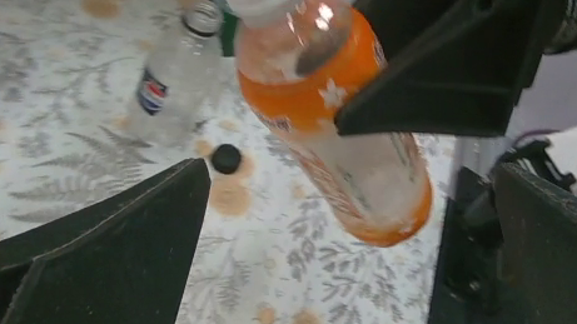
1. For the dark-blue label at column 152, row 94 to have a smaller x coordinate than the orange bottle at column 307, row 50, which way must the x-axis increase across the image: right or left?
right
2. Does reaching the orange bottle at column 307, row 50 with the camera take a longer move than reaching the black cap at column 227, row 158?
no
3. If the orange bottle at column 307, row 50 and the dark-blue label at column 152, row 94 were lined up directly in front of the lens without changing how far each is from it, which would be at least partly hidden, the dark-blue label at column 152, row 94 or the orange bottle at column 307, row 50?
the dark-blue label
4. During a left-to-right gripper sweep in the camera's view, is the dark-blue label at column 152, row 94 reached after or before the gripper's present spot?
before
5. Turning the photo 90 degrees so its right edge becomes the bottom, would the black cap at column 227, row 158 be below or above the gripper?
above
